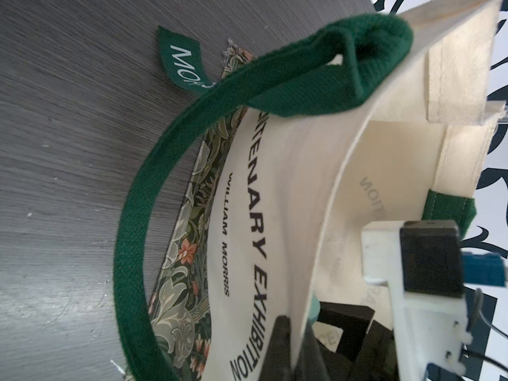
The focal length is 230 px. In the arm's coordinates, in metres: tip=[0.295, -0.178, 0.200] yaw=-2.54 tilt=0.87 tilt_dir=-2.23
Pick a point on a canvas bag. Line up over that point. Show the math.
Canvas bag: at (425, 116)
Going straight down, the gripper lands at: (256, 312)
Offset right in the picture ≈ 0.135 m
Offset up in the picture ≈ 0.088 m
Picture right, in the arm's axes = (cos(yaw), sin(yaw)) = (cos(-2.54), sin(-2.54)) = (-0.824, -0.566)
Picture up, in the arm's axes = (-sin(yaw), cos(yaw)) = (0.566, -0.824)
Move = offset right × picture right + offset up × picture up = 0.135 × (-0.824, -0.566) + 0.088 × (0.566, -0.824) = (-0.061, -0.149) m
New position = tip + move = (0.295, -0.178) + (-0.061, -0.149) = (0.234, -0.327) m
Length of the move = √((-0.061)² + (-0.149)²) = 0.161 m
Already lined up (within 0.02 m)? 0.161 ≥ 0.02, so no
